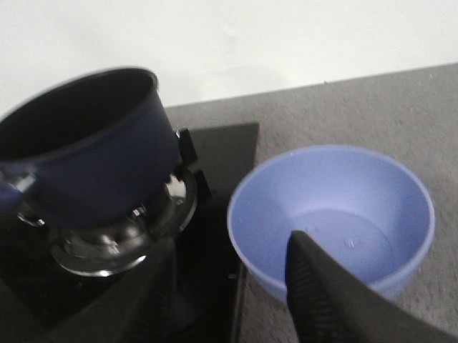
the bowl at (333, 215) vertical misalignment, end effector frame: down by 9.4cm
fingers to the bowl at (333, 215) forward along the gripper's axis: 19.8cm
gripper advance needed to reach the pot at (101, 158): 17.1cm
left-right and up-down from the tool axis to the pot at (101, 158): left by 10.4cm, down by 2.5cm
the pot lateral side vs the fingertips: left
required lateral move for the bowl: right
